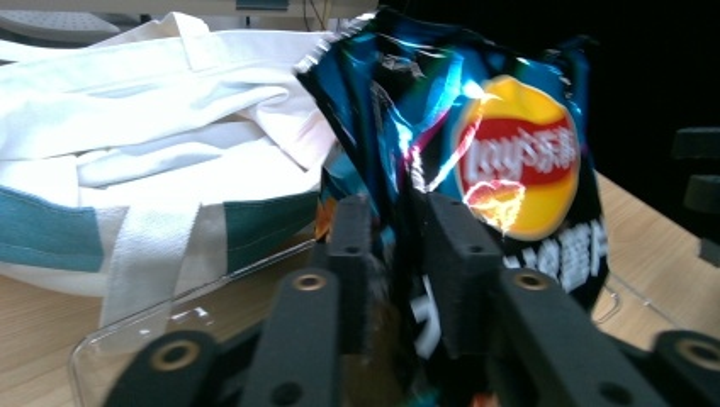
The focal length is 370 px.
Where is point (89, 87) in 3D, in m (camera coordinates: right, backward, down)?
(-0.211, -0.285, -0.091)

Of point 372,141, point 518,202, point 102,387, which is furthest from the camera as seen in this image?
point 102,387

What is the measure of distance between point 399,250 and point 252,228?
86 mm

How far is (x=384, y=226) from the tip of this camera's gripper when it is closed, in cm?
0.3

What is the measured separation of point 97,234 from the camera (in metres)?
0.141

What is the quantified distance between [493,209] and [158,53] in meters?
0.304

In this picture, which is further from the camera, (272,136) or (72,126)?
(272,136)

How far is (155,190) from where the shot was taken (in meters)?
0.281

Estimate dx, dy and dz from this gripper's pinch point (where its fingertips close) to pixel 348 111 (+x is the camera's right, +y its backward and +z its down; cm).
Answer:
(-1.3, -0.8, -3.8)

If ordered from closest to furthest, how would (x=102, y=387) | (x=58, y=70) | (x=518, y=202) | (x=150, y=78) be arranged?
1. (x=518, y=202)
2. (x=102, y=387)
3. (x=58, y=70)
4. (x=150, y=78)

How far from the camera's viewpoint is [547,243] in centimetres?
14.4

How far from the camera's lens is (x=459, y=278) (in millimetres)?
78

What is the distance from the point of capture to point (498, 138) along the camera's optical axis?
14.2 cm

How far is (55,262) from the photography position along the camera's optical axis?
14.6 centimetres

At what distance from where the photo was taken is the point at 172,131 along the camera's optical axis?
0.308m

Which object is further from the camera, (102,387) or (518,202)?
(102,387)

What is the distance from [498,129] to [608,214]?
0.361 meters

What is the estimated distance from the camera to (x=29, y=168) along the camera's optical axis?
25.0cm

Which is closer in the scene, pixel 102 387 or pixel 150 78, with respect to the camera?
pixel 102 387

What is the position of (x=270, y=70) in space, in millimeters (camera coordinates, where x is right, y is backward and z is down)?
(-82, -337, -123)

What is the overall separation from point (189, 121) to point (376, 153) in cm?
25.1

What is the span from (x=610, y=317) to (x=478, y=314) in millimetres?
294

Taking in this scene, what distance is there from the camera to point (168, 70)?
31.1 cm

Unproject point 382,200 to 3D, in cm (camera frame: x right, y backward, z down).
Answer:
(0.7, -11.8, -0.1)

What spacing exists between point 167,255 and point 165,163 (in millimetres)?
190

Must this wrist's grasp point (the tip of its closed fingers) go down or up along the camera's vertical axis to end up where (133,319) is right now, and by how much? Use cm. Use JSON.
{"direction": "down", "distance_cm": 3.7}

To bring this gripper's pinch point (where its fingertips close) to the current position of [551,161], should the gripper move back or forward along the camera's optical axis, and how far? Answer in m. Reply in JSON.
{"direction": "forward", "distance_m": 0.033}
